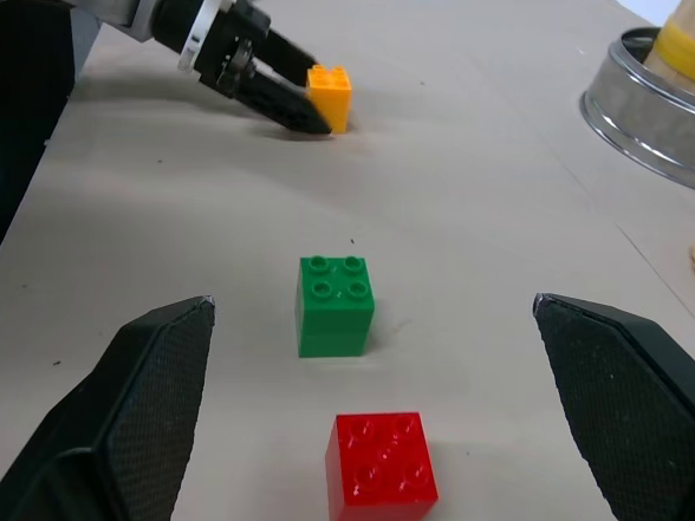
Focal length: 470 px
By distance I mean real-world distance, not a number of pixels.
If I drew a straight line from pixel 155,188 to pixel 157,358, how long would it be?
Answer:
~23.0 cm
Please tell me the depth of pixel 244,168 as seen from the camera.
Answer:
~30.0 cm
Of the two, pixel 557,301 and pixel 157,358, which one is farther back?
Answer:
pixel 557,301
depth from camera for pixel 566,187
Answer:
~35.3 cm
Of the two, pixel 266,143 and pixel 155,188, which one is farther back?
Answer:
pixel 266,143
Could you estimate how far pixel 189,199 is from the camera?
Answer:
~27.3 cm
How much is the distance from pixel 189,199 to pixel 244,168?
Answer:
~4.4 cm
